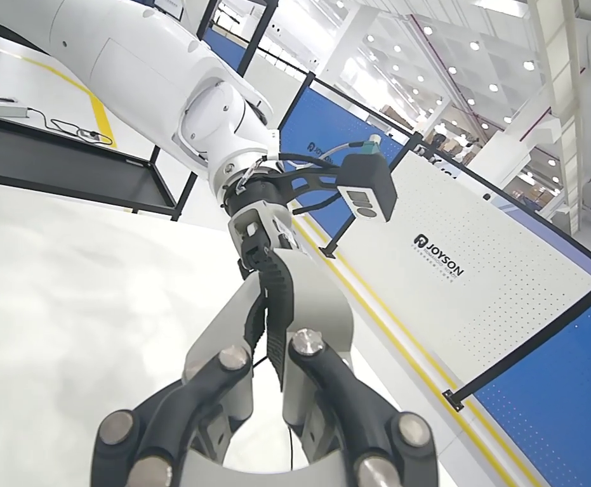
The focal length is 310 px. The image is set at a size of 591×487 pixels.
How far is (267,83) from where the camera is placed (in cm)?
275.6

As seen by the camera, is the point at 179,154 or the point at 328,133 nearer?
the point at 179,154

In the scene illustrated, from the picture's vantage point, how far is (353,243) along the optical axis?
176.8cm

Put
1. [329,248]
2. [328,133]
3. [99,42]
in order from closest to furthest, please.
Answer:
[99,42] → [329,248] → [328,133]

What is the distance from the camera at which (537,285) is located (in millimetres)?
1319

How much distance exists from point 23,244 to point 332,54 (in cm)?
578.2

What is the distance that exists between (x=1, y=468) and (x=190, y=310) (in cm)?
25.2

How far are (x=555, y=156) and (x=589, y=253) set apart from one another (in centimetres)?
518.8

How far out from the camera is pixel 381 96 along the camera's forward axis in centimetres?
568.1

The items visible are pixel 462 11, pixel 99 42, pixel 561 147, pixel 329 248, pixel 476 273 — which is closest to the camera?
pixel 99 42

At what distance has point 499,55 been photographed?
4904 mm

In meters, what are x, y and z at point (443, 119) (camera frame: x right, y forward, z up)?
(2.604, 5.715, 2.176)

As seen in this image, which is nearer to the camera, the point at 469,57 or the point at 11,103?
the point at 11,103

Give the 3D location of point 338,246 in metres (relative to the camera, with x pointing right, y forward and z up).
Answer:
(0.225, 1.807, -0.046)

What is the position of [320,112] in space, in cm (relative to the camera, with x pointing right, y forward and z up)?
(15.0, 214.7, 87.1)

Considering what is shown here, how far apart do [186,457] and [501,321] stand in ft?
5.349

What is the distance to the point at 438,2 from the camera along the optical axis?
4596 mm

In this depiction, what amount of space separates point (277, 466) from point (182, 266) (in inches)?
12.35

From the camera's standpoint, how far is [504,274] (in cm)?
137.6

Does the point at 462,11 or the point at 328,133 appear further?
the point at 462,11

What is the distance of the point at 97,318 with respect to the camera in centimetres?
34.1

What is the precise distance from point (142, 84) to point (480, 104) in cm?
669.5

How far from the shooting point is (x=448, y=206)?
1.524 m
